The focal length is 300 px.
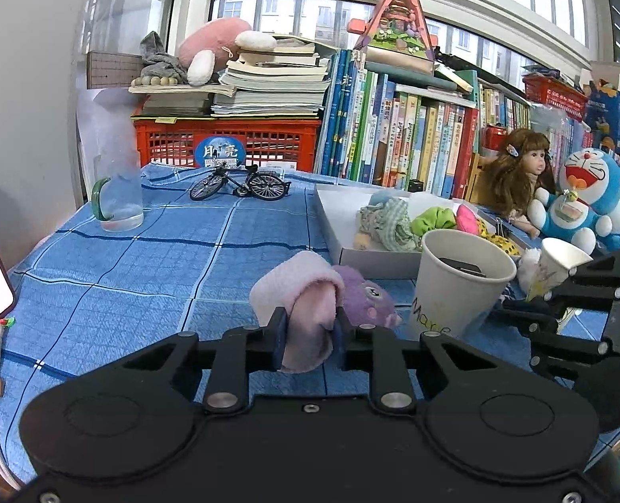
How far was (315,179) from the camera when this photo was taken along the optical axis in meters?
0.57

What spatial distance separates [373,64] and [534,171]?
0.42 m

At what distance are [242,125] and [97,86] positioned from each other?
0.980 ft

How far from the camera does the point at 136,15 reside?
39.8cm

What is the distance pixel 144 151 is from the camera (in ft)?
1.74

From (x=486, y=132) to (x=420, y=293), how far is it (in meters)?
0.59

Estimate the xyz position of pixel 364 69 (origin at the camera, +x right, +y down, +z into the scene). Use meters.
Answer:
(0.108, -0.361, 0.504)

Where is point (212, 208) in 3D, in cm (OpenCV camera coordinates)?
(-14.7, -6.4, 42.6)

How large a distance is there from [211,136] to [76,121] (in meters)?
0.27

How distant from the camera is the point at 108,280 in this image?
0.814ft

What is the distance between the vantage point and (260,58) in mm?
492

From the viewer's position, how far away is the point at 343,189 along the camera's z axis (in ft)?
1.60

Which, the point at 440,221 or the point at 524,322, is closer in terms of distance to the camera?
the point at 524,322

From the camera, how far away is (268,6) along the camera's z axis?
658 millimetres

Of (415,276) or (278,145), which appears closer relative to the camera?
(415,276)

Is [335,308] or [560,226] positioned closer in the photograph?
[335,308]

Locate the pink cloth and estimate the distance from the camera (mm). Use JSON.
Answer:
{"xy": [301, 293], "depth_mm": 138}

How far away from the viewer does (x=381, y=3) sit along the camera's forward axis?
19.47 inches
